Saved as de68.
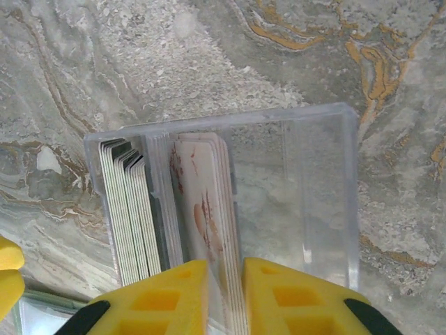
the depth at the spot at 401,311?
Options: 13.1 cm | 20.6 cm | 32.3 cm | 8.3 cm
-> 13.1 cm
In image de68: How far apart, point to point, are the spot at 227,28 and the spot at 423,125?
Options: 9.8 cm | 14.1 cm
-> 9.8 cm
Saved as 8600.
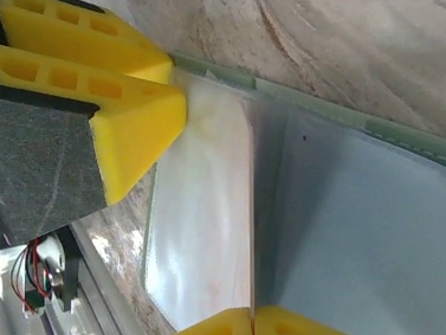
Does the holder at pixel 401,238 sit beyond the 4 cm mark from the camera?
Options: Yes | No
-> Yes
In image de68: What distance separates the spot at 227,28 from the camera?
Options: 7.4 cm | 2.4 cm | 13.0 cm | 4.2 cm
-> 13.0 cm
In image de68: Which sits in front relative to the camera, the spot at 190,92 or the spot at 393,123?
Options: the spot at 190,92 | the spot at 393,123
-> the spot at 393,123
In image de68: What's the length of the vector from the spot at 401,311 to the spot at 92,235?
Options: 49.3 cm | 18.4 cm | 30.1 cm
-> 18.4 cm
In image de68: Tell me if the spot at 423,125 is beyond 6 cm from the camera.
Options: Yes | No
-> Yes
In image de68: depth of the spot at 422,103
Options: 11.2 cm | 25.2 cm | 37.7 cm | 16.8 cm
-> 11.2 cm
